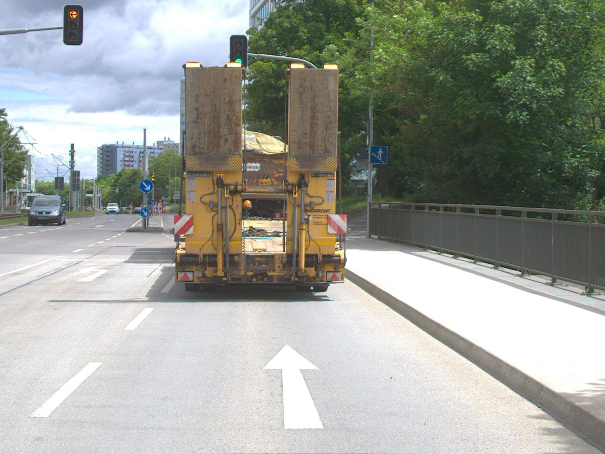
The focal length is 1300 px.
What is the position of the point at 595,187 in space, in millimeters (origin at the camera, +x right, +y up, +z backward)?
(8311, 1105, -36745)

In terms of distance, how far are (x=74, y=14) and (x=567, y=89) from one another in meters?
13.0

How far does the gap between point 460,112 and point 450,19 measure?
251 centimetres

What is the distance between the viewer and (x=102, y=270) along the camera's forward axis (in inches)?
1055

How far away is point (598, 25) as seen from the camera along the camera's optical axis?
34788mm

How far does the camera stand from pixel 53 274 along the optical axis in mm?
25624

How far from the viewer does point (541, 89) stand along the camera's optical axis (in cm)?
3345

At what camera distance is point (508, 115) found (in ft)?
113

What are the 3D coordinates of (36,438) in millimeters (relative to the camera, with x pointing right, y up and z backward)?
(-1713, -1355, -8343)

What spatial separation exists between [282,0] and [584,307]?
40464 mm

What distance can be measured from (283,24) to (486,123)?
21.4m

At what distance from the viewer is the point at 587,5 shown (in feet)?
120

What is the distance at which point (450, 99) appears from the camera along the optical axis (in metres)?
37.4

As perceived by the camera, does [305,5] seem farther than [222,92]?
Yes

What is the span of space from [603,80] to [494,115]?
2.99 metres

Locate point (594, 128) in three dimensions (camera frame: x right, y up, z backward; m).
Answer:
(8.72, 2.92, -38.67)

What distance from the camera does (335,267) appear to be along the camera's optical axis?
18953 mm

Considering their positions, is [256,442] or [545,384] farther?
[545,384]

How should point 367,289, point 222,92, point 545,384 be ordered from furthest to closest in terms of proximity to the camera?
1. point 367,289
2. point 222,92
3. point 545,384

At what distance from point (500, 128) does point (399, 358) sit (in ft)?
82.6

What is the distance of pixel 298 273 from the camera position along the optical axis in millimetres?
18979

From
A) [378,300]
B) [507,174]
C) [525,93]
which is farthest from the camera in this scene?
[507,174]

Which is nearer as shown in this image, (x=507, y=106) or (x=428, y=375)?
(x=428, y=375)
